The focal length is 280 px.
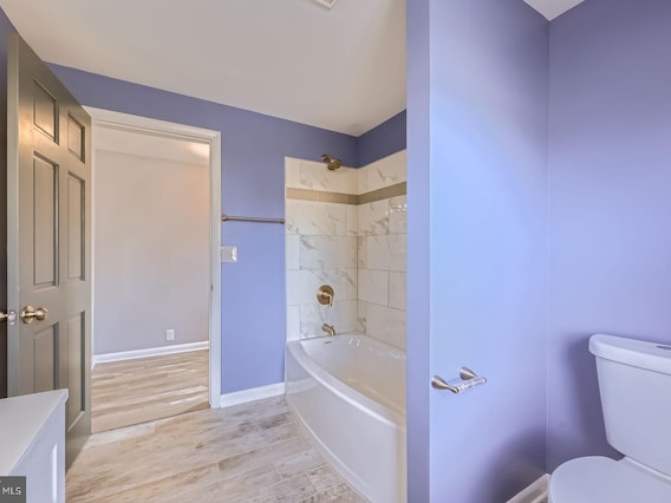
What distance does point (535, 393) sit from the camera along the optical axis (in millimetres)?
1422

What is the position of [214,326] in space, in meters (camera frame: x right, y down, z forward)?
(-0.95, 0.58, 2.09)

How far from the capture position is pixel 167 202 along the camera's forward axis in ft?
10.7

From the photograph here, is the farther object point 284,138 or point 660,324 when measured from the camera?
point 284,138

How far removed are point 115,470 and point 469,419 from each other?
1.85 meters

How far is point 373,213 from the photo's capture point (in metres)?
2.56

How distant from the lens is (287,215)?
242 centimetres

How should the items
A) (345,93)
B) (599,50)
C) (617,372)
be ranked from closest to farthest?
(617,372) → (599,50) → (345,93)

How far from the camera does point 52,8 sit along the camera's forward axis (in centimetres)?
125

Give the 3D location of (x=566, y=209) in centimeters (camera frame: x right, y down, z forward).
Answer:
(113, -21, 142)

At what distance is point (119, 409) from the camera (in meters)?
2.02

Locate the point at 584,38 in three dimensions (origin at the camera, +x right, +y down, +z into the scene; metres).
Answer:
(1.16, -1.00, 1.35)

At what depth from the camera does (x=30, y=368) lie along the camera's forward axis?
3.80 feet

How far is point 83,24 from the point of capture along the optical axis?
4.36 feet

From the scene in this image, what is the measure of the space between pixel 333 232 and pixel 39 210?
198 centimetres

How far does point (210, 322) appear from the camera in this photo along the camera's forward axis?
2.11 meters

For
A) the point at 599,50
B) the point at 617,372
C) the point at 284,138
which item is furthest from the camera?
the point at 284,138

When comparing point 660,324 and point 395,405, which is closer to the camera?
point 660,324

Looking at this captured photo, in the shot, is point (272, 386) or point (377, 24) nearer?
point (377, 24)

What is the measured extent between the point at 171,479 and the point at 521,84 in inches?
104

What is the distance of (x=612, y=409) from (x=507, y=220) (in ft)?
2.70

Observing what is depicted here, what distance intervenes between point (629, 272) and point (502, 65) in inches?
41.3

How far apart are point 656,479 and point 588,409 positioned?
13.6 inches
